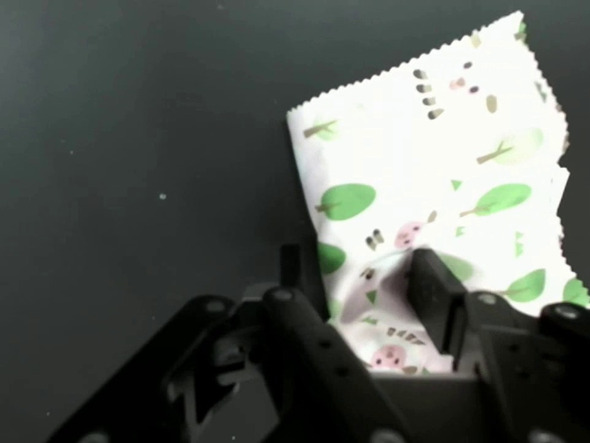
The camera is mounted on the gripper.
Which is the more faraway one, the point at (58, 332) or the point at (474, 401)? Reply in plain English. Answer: Between the point at (58, 332) and the point at (474, 401), the one lying at greater depth is the point at (58, 332).
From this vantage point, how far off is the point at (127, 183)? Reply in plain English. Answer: From where the picture was taken, the point at (127, 183) is about 170 millimeters away.
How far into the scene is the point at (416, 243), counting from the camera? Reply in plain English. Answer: The distance from the camera to the point at (416, 243) comes out to 165 millimeters.
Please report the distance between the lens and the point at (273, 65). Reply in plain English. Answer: Looking through the camera, the point at (273, 65) is about 163 millimeters away.
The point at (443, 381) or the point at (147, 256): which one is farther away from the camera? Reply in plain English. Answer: Comparing the point at (443, 381) with the point at (147, 256), the object at greater depth is the point at (147, 256).
